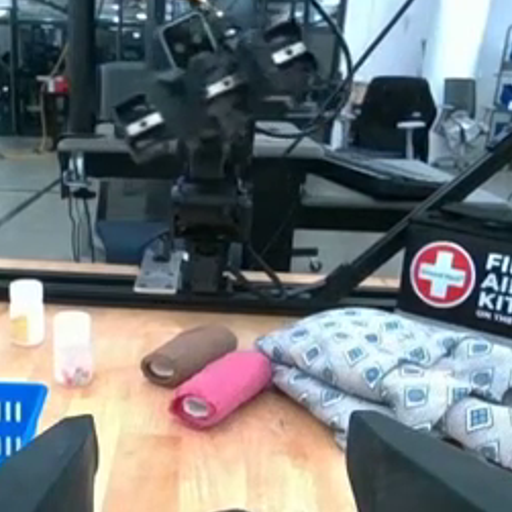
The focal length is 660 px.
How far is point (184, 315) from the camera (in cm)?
74.0
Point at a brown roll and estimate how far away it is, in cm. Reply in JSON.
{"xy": [168, 366], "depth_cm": 57.3}
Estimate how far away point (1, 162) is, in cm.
551.4
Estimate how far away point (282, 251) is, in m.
1.122
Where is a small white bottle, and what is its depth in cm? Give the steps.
Pixel: (27, 288)
Endpoints: (26, 280), (26, 345)
Size in the image = 345 - 280 = 65 px
Actual size ≈ 6.5 cm
Distance from the camera = focal length * actual size / size in the image = 660 * 6.5 / 65 = 66.0 cm
